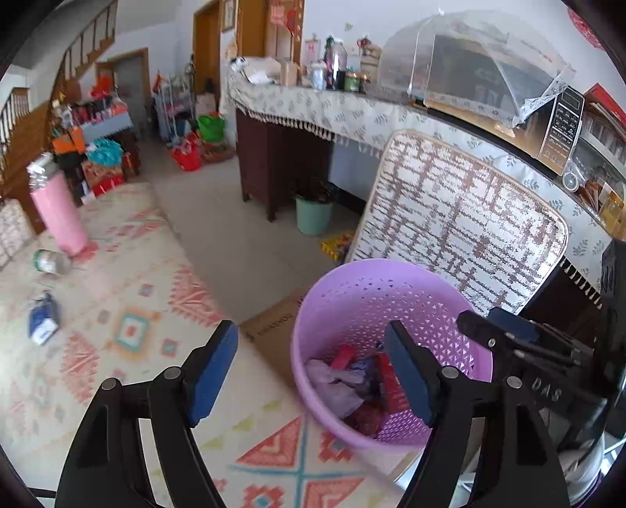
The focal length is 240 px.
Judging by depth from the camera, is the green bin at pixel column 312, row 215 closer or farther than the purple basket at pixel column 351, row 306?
farther
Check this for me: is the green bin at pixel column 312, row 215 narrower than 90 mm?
nope
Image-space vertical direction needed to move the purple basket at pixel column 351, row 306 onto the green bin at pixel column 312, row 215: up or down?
up
